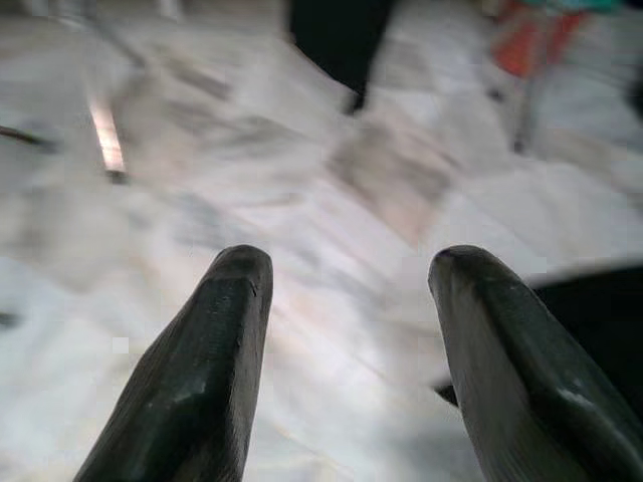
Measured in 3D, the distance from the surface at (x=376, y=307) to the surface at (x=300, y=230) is 23.9 centimetres.
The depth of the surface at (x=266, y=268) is 8.9 centimetres.
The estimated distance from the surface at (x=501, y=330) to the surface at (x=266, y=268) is 4.8 centimetres.
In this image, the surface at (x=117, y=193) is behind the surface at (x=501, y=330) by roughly 85.0 centimetres.
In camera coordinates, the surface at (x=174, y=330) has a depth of 6.4 centimetres.
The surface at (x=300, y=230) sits 91.6 centimetres from the camera.
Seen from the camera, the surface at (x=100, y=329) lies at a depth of 80.0 centimetres.
